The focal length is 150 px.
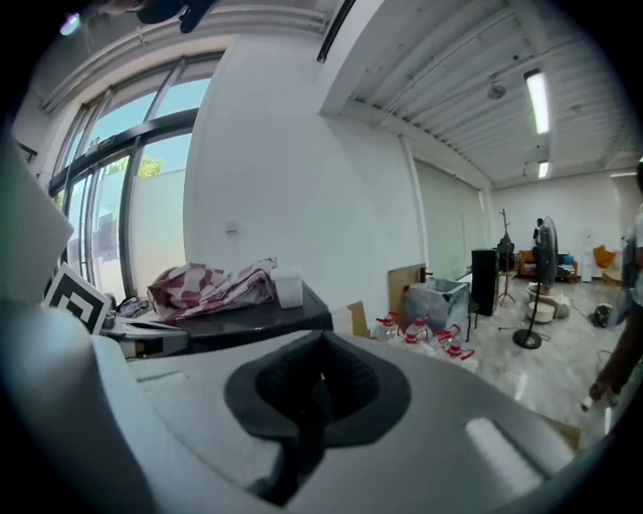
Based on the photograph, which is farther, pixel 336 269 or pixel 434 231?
pixel 434 231

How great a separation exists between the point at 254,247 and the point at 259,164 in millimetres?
667

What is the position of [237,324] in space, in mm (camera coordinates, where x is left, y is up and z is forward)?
(184, -149, 289)

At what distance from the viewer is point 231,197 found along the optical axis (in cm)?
99.3

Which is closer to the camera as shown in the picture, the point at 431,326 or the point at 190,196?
the point at 190,196

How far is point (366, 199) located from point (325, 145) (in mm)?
646

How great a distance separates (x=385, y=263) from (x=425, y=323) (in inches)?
26.54

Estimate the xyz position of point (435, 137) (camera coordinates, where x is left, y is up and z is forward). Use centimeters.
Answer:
(-181.8, 192.2, 173.4)

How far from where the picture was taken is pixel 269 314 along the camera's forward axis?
1.113 ft

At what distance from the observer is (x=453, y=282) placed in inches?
51.10

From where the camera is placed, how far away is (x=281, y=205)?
1120 mm

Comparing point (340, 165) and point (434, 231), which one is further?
point (434, 231)

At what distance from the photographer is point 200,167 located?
0.892m

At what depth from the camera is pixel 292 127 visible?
112.7 centimetres

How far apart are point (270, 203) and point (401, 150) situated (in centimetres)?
178.8

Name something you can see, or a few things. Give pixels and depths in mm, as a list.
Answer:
- machine [251,317]: 326 mm

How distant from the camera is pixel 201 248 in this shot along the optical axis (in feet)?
3.047

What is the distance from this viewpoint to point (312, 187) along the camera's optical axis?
1.201 m
